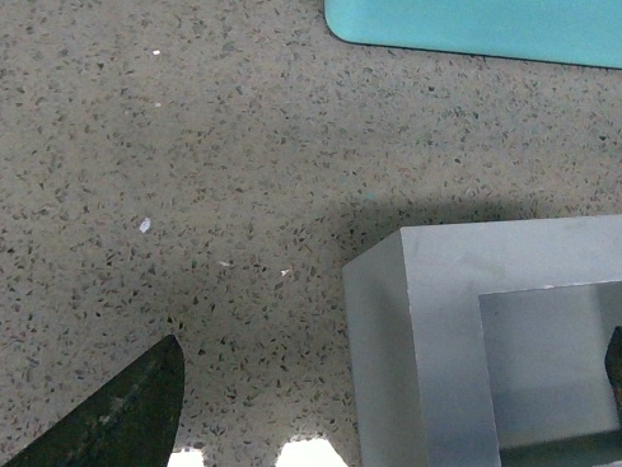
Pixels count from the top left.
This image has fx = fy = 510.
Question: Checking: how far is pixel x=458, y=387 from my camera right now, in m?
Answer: 0.129 m

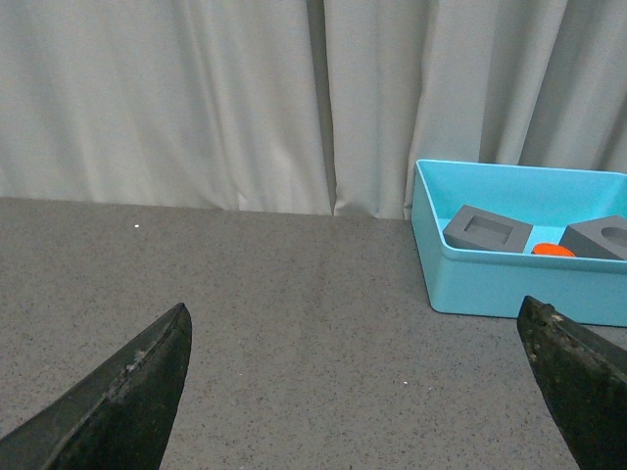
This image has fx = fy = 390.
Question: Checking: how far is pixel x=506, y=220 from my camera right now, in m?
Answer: 0.506 m

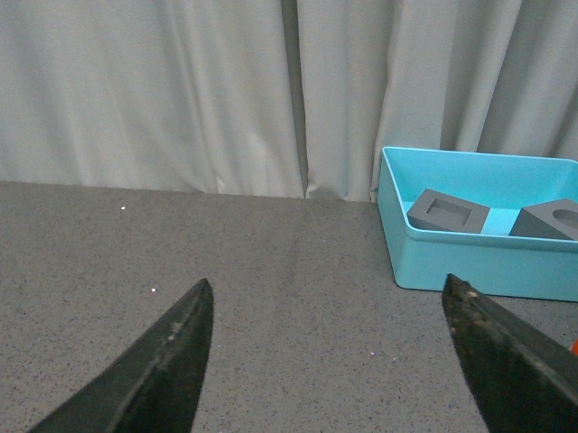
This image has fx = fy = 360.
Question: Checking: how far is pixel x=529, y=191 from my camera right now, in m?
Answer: 0.634 m

